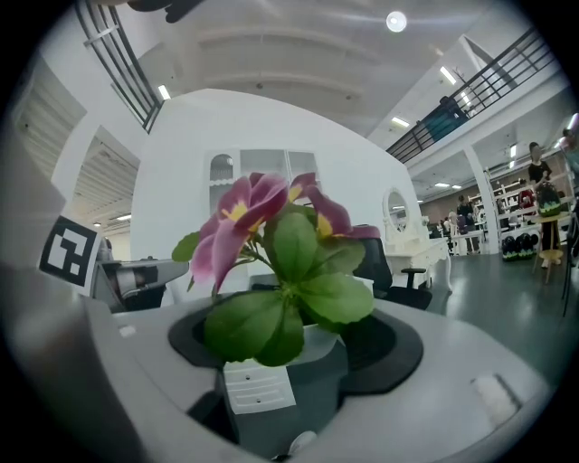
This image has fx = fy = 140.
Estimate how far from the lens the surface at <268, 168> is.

121cm.

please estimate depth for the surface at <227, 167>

97cm.

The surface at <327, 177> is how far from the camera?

142cm.

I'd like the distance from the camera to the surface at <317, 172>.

121cm.

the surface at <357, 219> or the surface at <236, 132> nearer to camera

The surface at <236, 132>.

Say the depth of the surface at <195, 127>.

98cm.

